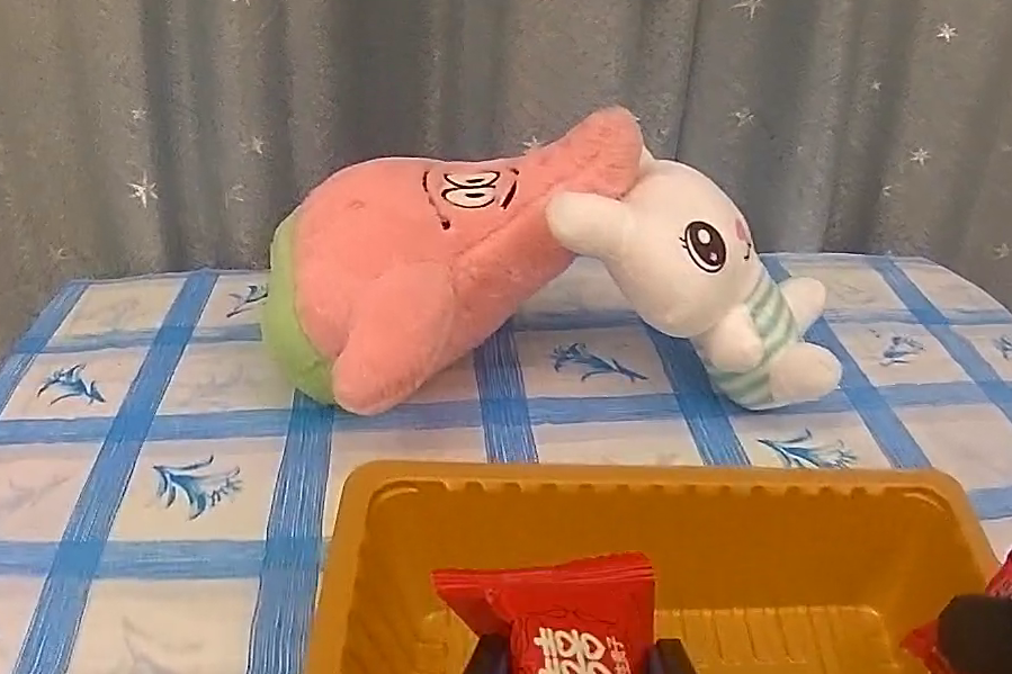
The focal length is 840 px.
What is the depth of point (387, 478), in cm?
33.7
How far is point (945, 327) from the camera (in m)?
0.622
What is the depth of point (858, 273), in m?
0.686
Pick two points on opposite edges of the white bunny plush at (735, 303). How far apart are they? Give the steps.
True span ~ 16.0 cm
Endpoints: (621, 198), (829, 391)
Span in pixels = sqrt((829 - 621)**2 + (391 - 198)**2) = 284 px
